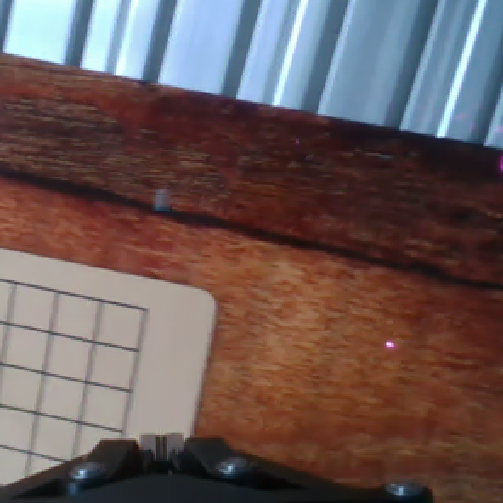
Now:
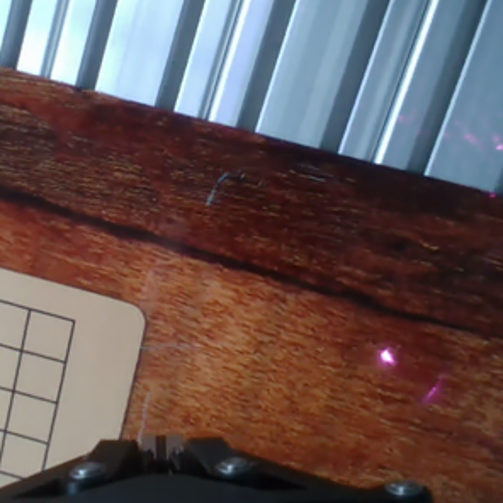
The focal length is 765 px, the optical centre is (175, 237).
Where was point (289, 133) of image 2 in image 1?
[353, 113]
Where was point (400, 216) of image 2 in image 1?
[461, 188]
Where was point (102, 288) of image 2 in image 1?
[173, 275]
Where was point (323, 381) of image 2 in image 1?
[393, 353]
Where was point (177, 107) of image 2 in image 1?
[240, 96]
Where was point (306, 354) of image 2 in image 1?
[376, 328]
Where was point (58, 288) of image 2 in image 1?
[129, 278]
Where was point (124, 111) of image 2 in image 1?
[189, 101]
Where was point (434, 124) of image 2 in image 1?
[490, 99]
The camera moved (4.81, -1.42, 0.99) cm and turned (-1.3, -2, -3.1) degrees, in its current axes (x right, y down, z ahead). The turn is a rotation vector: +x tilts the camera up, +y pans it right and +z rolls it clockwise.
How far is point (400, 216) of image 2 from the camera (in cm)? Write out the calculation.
Match in image 1: (461, 188)
Lens distortion: small
Corrected for the turn = (461, 188) rotated by (1.3, 2, 3.1) degrees = (495, 186)
Shift in x = 495 - 400 = 95 px
Pixels from centre = 495 - 175 = 320 px
Depth = (focal length * move right - pixels from centre * move ahead) / shift = (765 * 4.81 - 320 * 0.99) / 95 = (3679.65 - 316.8) / 95 = 3362.85 / 95 = 35.4 cm
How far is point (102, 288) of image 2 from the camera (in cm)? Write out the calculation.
Match in image 1: (173, 275)
Lens distortion: small
Corrected for the turn = (173, 275) rotated by (1.3, 2, 3.1) degrees = (198, 258)
Shift in x = 198 - 102 = 96 px
Pixels from centre = 198 - 175 = 23 px
Depth = (focal length * move right - pixels from centre * move ahead) / shift = (765 * 4.81 - 23 * 0.99) / 96 = (3679.65 - 22.77) / 96 = 3656.88 / 96 = 38.1 cm
